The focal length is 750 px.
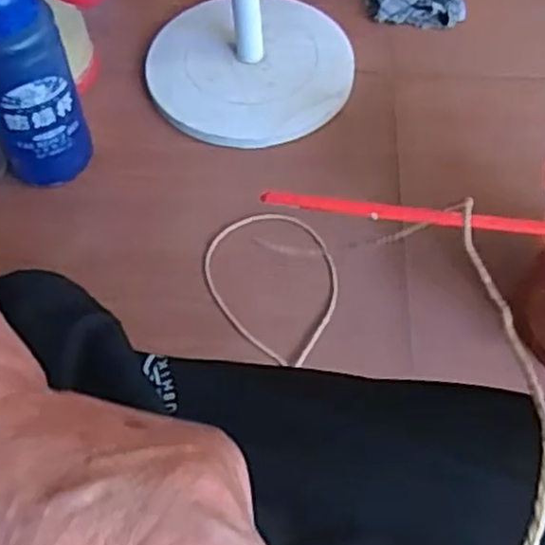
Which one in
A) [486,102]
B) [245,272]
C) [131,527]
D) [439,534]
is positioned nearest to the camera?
[131,527]

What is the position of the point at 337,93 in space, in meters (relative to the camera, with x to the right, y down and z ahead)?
(0.093, -0.256, 1.036)

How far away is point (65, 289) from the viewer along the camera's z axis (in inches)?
15.90

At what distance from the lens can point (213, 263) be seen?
0.927m

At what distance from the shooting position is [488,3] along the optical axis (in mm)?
1194

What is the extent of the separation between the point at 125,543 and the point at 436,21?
41.71 inches

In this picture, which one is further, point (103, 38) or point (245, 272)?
point (103, 38)

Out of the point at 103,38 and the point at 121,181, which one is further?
the point at 103,38

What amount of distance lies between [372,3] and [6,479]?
107.2 centimetres

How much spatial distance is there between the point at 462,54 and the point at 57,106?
0.602 metres

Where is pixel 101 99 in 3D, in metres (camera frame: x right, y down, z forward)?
(-0.250, -0.257, 1.103)

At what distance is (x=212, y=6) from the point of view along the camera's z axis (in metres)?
1.125

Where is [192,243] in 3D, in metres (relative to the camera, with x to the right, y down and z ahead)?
(-0.096, -0.041, 0.944)

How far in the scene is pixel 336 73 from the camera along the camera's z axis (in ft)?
3.452

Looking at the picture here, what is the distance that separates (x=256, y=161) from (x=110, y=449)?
793 mm

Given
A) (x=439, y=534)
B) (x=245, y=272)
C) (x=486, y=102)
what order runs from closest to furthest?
1. (x=439, y=534)
2. (x=245, y=272)
3. (x=486, y=102)

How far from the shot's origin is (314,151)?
100.4 centimetres

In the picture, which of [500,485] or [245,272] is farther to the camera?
[245,272]

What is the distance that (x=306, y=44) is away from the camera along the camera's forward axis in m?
1.082

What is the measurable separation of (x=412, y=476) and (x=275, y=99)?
2.536 feet

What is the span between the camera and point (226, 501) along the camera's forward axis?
0.746 feet

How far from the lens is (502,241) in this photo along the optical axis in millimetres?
805

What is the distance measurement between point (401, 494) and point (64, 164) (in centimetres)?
74.5
